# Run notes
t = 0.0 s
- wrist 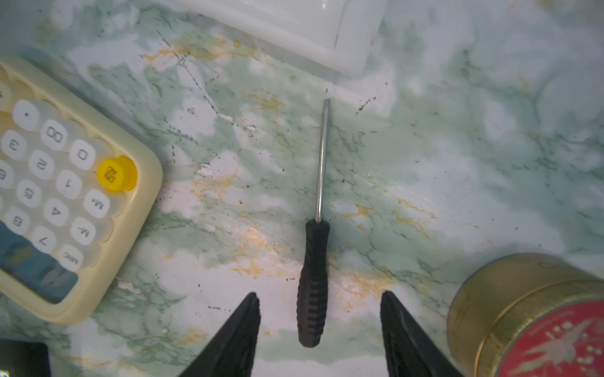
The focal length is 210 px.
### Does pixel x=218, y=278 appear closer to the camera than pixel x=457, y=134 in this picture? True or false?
False.

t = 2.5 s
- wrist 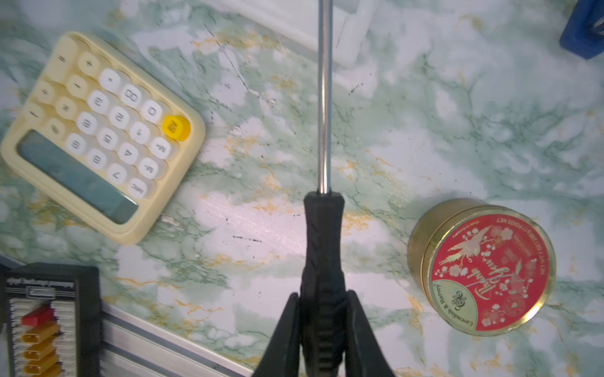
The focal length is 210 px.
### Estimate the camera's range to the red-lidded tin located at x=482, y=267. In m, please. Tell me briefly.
About 0.162 m.

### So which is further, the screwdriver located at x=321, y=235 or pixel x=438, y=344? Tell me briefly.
That's pixel x=438, y=344.

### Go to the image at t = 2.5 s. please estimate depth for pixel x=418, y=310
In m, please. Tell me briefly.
Somewhere near 0.207 m.

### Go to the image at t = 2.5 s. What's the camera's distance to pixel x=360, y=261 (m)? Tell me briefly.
Roughly 0.202 m from the viewpoint.

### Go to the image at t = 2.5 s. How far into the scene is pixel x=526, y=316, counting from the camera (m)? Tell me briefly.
Estimated at 0.165 m.

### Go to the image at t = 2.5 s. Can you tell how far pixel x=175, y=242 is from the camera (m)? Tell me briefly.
0.202 m, roughly.

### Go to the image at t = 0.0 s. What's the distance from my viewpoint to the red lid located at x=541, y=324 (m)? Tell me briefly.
The red lid located at x=541, y=324 sits about 0.100 m away.

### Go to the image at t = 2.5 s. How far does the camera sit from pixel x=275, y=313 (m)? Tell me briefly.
It's roughly 0.211 m from the lens.

